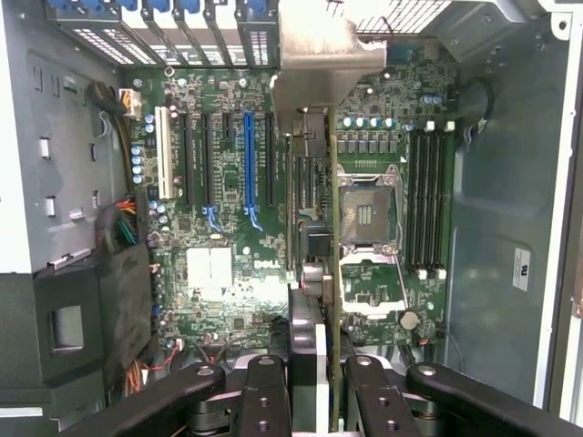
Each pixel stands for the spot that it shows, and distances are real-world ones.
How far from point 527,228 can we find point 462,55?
0.489 ft

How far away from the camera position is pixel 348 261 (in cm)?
36.1

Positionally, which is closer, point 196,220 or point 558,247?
point 558,247

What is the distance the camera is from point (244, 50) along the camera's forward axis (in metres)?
0.292

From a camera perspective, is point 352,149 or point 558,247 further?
point 352,149

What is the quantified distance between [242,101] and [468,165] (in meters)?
0.225

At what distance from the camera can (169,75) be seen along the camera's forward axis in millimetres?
339

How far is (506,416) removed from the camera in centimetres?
7.9

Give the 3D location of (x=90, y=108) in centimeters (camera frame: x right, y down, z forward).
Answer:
(-16.2, -9.2, 28.8)

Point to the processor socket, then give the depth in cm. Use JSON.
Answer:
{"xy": [374, 213], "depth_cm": 36.5}

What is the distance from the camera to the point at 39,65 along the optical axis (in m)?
0.226

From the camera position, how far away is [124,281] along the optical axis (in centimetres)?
28.7

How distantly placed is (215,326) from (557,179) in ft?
1.050

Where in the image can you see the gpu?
[313, 228]

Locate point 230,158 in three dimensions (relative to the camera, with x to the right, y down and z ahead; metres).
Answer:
(-0.059, -0.063, 0.352)

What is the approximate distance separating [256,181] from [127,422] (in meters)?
0.292

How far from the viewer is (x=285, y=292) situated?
374 mm

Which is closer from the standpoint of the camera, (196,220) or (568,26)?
(568,26)

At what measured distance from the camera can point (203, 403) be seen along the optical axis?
0.298 ft
